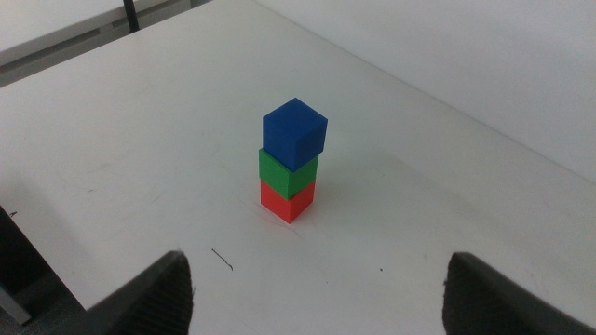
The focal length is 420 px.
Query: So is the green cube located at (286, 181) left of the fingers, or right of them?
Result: left
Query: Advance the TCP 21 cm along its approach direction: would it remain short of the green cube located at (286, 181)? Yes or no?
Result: yes
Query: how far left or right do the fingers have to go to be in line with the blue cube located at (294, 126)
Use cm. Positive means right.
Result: -1.2
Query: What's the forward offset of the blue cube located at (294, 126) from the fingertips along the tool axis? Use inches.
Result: 12.7
